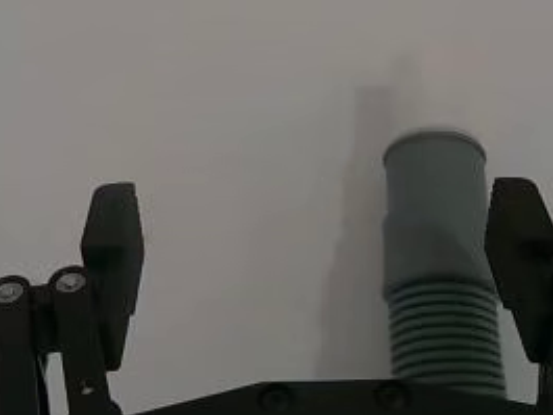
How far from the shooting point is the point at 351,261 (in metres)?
0.211

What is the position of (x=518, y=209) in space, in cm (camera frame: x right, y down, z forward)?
(4.6, 0.0, 15.8)

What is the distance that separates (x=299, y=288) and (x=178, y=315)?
0.031m

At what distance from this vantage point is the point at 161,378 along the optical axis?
0.202 metres

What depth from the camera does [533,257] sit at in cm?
15.2

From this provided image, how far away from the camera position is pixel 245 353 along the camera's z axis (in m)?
0.202

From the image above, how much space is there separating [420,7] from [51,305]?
14.8 cm

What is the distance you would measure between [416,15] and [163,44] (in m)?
0.077

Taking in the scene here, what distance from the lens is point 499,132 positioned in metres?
0.218

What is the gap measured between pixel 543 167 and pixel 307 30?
80 mm

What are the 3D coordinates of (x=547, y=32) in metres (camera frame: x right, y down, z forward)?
(0.078, -0.051, 0.232)

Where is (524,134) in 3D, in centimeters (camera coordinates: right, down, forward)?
(6.6, -2.0, 21.7)

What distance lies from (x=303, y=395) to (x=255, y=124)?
0.131 m

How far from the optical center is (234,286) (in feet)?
0.694

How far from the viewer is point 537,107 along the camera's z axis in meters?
0.221

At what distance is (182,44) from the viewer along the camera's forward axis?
246 millimetres

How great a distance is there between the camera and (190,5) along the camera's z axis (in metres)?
0.252

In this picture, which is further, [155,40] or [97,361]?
[155,40]

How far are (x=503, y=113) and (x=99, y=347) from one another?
133 mm
